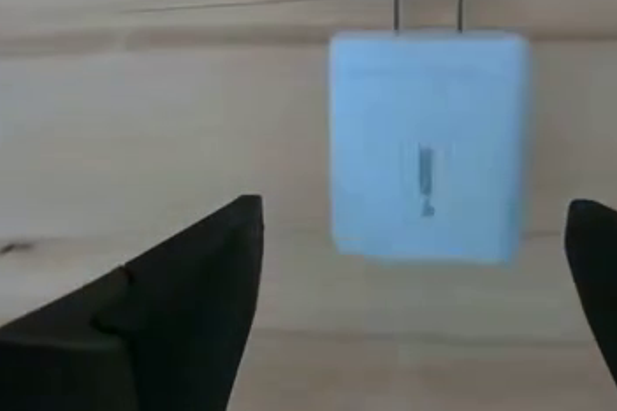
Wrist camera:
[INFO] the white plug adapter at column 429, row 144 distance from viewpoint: 11.3 cm
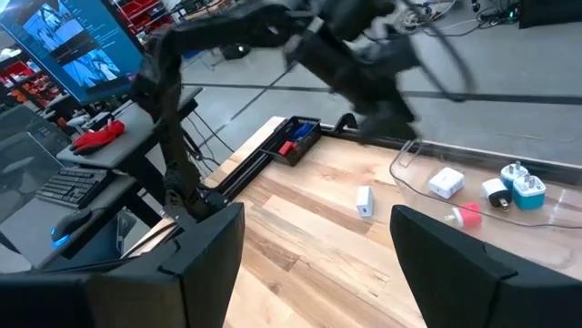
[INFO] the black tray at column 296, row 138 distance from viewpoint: 82.4 cm
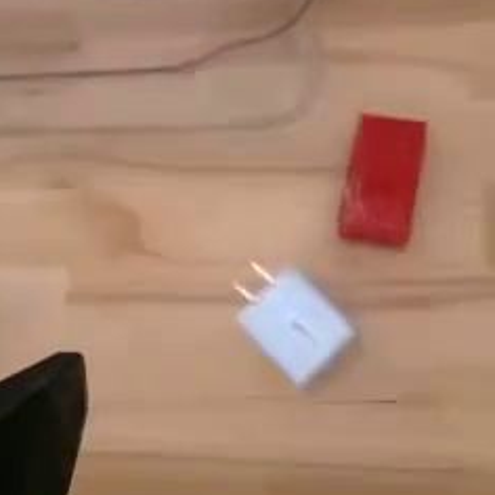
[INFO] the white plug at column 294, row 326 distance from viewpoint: 32.6 cm
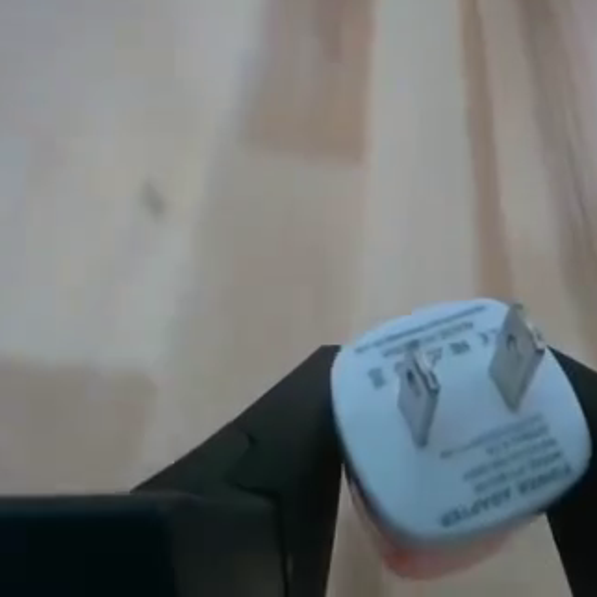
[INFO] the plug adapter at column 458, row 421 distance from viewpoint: 7.4 cm
